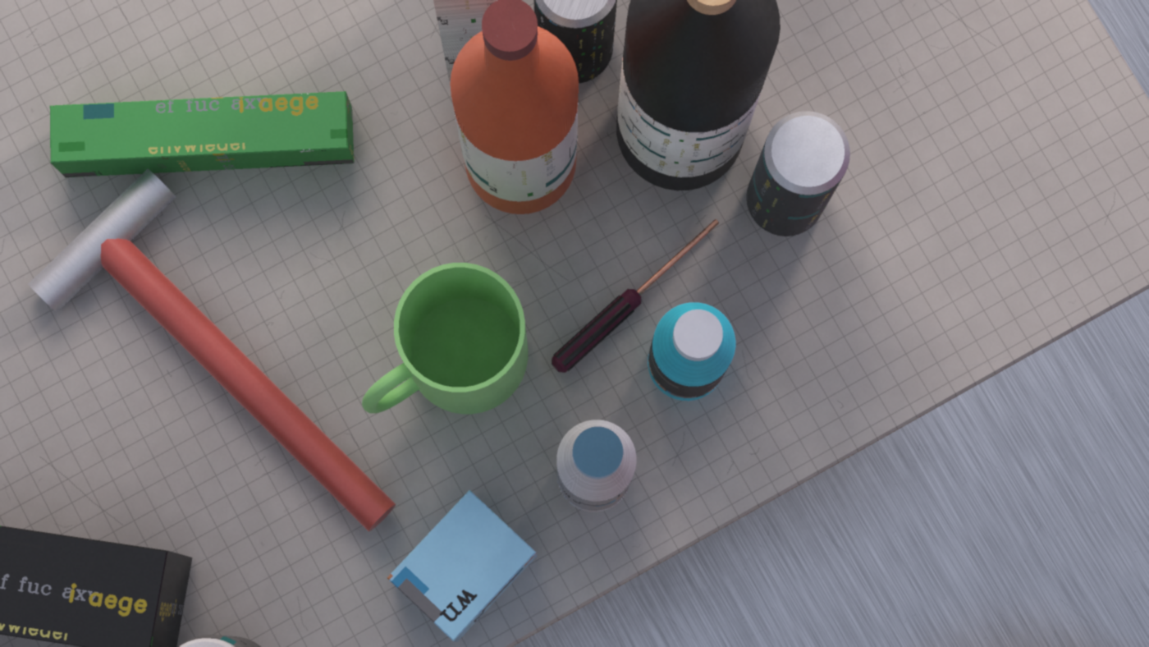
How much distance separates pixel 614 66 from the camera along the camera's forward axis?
1412mm

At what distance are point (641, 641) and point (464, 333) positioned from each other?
0.76 m

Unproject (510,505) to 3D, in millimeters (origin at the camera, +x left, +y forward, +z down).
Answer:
(42, 1363, 120)

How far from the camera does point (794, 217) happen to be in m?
1.33

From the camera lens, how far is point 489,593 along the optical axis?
1.30 metres

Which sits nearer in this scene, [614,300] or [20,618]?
[20,618]

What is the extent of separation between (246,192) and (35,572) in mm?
295

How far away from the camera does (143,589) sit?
4.154ft

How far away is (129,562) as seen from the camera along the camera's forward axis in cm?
126.9

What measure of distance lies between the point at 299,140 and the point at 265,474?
222mm

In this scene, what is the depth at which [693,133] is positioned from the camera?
1.25 meters

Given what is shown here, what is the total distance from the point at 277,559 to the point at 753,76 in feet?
1.51

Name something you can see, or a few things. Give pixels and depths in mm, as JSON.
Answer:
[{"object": "bottle", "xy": [691, 351], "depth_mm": 1256}]

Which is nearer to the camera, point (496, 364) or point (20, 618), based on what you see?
point (20, 618)

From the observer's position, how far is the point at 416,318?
1351 mm

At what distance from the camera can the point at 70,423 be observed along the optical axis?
53.92 inches

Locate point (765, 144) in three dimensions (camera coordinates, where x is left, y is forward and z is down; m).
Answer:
(-0.118, 1.269, -0.110)

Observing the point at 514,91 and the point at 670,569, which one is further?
the point at 670,569
